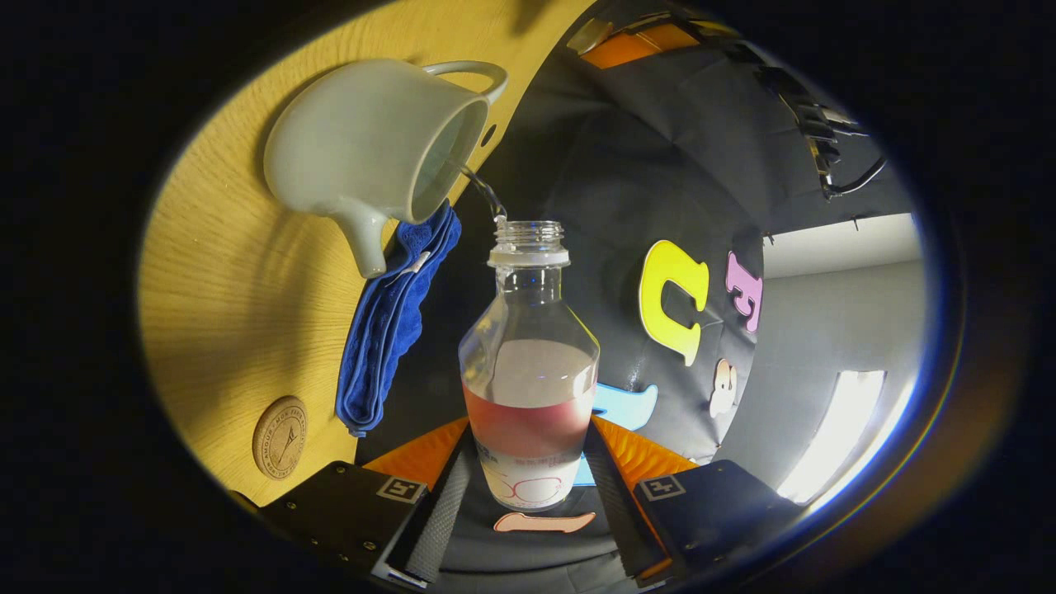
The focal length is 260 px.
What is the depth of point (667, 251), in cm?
69.4
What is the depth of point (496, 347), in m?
0.092
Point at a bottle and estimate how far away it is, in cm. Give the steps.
Location: (530, 349)
Opposite edges: (460, 366), (596, 366)
Apparent size = 596 - 460 = 136 px
True size ≈ 5.1 cm
Depth = focal length × true size / apparent size = 260 × 5.1 / 136 = 9.8 cm
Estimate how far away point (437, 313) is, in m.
0.481
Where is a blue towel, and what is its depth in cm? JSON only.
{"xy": [386, 322], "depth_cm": 24.3}
